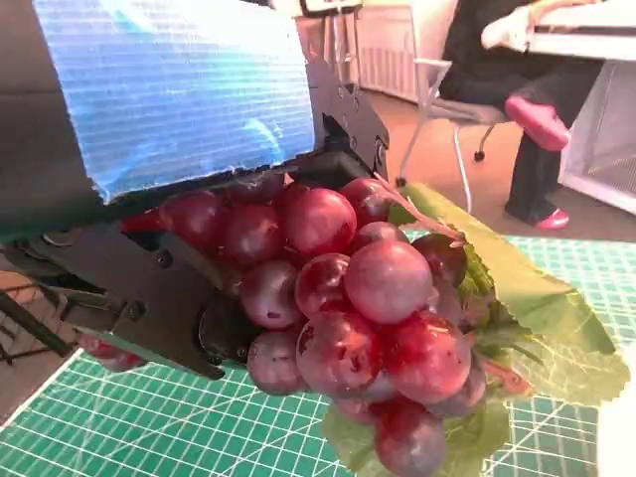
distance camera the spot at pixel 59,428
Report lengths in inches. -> Approx. 9.3 in.
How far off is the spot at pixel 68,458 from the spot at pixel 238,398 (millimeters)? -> Approx. 99 mm.
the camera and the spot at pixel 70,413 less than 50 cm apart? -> Yes.
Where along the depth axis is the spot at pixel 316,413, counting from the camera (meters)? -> Approx. 0.224 m.
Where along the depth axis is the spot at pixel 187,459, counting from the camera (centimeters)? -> Approx. 21.0 cm.
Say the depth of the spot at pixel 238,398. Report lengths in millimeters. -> Approx. 239 mm.
